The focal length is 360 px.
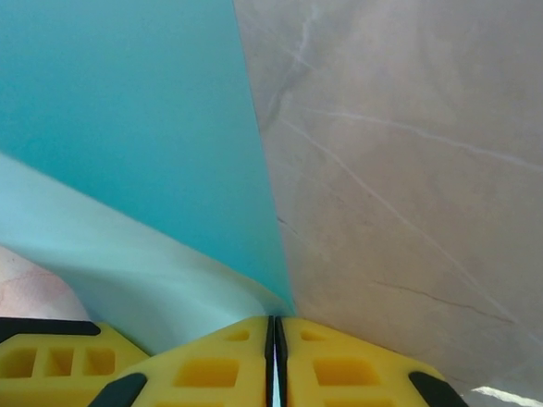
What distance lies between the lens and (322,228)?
0.074m

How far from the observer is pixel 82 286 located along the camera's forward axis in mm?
140

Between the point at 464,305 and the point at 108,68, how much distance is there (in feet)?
0.294

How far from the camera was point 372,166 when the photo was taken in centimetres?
6.3

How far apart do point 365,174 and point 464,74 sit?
22 mm

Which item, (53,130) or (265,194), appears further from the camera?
(53,130)

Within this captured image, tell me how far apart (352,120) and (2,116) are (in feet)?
0.385

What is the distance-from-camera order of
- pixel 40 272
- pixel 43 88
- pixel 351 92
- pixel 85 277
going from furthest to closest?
1. pixel 40 272
2. pixel 85 277
3. pixel 43 88
4. pixel 351 92

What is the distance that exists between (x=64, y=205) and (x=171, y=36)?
7.8 cm

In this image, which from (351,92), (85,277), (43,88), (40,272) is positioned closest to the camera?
(351,92)

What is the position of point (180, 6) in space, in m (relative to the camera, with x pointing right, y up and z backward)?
(-0.017, 0.037, -0.068)

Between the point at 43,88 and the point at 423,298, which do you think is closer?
the point at 423,298

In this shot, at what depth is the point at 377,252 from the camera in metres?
0.070

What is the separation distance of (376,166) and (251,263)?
0.039 meters

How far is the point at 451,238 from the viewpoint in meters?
0.061

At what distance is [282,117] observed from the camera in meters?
0.068

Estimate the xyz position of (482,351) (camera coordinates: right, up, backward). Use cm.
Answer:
(3.9, -2.7, -6.7)

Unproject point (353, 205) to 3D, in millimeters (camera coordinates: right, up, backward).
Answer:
(15, 0, -68)

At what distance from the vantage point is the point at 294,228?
0.254ft

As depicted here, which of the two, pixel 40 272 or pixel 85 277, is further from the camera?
pixel 40 272

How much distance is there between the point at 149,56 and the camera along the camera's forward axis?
76 mm

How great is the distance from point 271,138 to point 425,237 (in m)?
0.034

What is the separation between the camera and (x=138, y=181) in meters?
0.095
